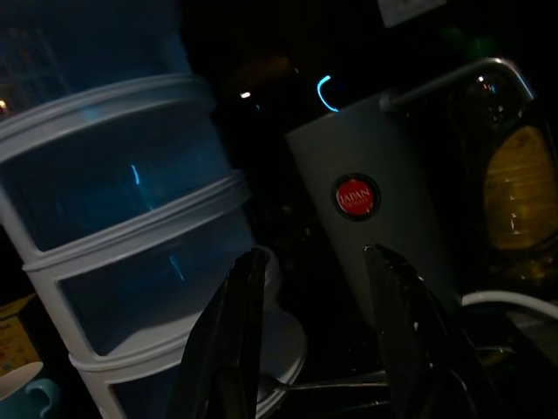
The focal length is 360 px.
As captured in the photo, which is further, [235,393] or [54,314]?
[54,314]

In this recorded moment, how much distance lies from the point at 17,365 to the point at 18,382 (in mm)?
52

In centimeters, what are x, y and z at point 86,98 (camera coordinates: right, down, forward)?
(-14.6, -7.9, 25.5)

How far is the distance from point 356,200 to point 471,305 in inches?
6.99

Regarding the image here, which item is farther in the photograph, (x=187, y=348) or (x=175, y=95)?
(x=175, y=95)

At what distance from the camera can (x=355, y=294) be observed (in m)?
0.395

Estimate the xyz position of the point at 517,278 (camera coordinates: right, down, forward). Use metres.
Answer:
(0.258, 0.081, 0.399)

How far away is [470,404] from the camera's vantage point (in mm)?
59

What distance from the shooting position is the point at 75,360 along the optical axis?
1.014ft

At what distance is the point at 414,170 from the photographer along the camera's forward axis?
0.346 metres

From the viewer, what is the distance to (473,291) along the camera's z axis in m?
0.392

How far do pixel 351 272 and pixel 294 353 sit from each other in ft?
0.357

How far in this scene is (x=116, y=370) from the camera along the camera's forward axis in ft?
0.965

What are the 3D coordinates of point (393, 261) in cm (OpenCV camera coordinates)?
(2.8, 1.4, 9.4)

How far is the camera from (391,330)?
0.084m

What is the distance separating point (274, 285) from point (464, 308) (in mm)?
207

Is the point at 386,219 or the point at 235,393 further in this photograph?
the point at 386,219

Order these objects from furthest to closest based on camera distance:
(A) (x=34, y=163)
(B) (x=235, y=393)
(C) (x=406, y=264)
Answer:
(A) (x=34, y=163), (C) (x=406, y=264), (B) (x=235, y=393)

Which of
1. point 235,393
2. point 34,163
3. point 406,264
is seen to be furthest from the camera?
point 34,163

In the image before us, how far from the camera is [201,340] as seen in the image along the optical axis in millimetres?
72

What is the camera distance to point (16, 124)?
0.828 feet

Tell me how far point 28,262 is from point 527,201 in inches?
19.17

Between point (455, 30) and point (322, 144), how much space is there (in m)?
0.171
